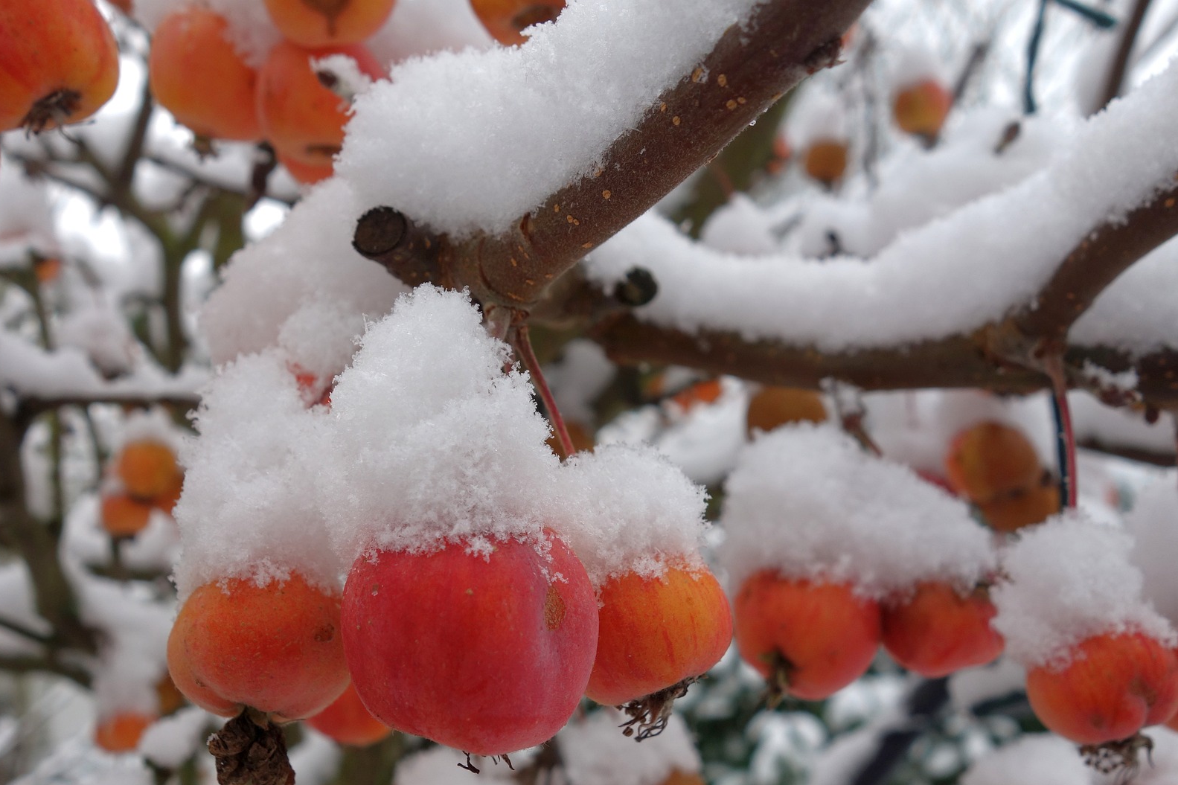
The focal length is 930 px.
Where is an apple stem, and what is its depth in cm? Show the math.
Position in the image: (1063, 433)
Edge pixels: (1055, 354), (1072, 509)
Span in the image = √((1072 - 1055)² + (509 - 354)²) = 156 px
Physical span ≈ 2.9 cm
Distance = focal length × physical span / span in the image = 930 × 2.9 / 156 = 17.3 cm
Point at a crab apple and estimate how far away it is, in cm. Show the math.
Position in the image: (472, 641)
Edge pixels: (347, 635), (595, 644)
Span in the image = √((595 - 347)² + (644 - 635)²) = 248 px
Physical span ≈ 2.8 cm
Distance = focal length × physical span / span in the image = 930 × 2.8 / 248 = 10.5 cm
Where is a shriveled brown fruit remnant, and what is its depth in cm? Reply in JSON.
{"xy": [252, 756], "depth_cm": 12.8}
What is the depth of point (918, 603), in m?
0.189
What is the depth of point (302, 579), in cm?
12.3
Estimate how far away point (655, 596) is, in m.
0.120
